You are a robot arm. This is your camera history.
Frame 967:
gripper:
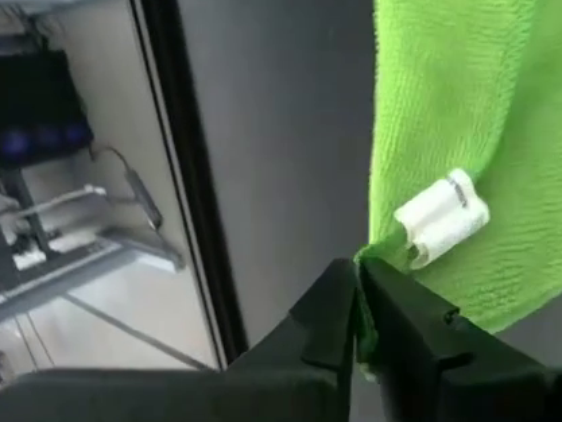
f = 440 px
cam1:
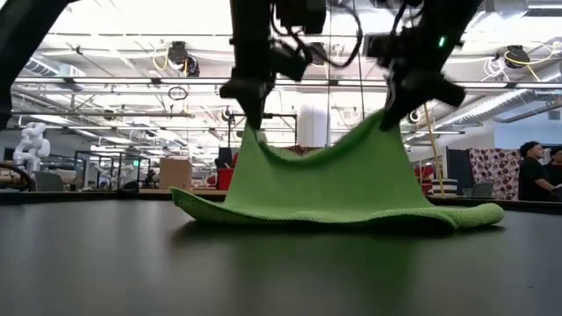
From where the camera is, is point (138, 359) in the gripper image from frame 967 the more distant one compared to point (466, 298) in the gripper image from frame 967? Yes
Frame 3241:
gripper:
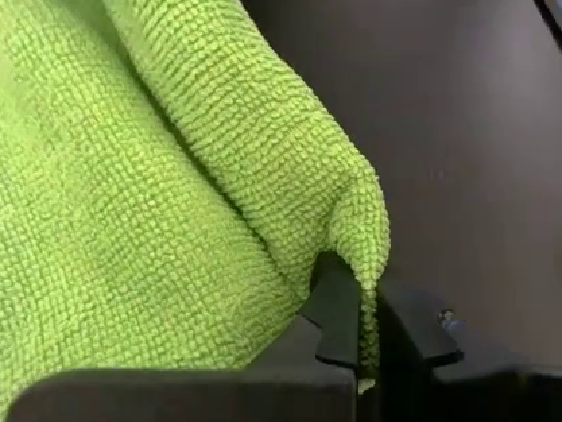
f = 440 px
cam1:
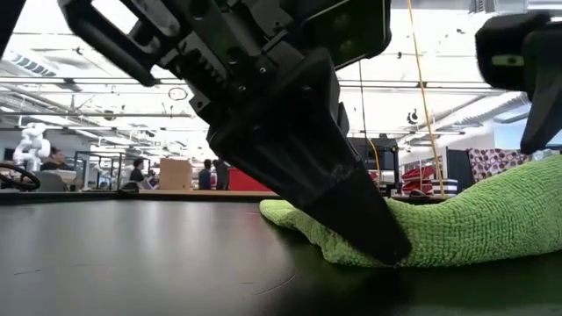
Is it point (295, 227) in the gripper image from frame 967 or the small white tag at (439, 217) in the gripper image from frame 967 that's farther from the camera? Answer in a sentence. Point (295, 227) in the gripper image from frame 967, it's more distant.
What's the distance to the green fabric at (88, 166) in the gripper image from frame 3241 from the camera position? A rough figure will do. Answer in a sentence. The green fabric at (88, 166) in the gripper image from frame 3241 sits about 5 inches away.
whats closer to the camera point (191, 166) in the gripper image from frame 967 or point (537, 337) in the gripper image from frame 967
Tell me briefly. point (537, 337) in the gripper image from frame 967
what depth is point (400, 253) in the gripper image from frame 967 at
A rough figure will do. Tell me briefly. 4 inches from the camera.
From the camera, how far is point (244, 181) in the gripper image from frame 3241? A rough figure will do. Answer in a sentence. The camera is 4 inches from point (244, 181) in the gripper image from frame 3241.
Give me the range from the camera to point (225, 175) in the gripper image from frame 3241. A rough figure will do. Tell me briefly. Estimated at 4 inches.
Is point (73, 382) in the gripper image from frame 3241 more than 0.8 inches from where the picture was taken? Yes
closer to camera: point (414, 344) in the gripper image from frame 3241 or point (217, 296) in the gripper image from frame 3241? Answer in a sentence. Point (414, 344) in the gripper image from frame 3241 is in front.
